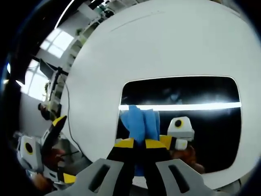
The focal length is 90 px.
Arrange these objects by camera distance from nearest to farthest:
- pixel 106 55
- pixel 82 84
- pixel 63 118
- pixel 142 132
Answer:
1. pixel 142 132
2. pixel 63 118
3. pixel 106 55
4. pixel 82 84

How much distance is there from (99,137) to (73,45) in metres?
4.837

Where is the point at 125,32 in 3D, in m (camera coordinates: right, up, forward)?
(-0.039, 0.279, 0.271)

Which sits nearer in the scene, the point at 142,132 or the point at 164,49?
the point at 142,132

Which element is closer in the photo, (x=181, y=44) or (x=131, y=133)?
(x=131, y=133)

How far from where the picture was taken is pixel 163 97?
0.444 feet

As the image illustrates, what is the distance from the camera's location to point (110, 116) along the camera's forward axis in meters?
0.182

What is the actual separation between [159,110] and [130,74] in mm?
105

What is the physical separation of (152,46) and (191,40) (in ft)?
0.339

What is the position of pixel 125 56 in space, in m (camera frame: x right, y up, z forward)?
(-0.026, 0.119, 0.215)

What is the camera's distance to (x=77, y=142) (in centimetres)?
23.0

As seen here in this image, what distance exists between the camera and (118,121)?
0.537ft

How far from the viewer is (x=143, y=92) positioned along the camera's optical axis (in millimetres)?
154

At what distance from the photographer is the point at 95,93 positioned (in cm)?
23.5

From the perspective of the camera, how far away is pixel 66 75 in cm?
69.3

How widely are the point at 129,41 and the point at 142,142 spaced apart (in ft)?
0.917

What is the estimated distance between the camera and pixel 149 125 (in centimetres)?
11.2
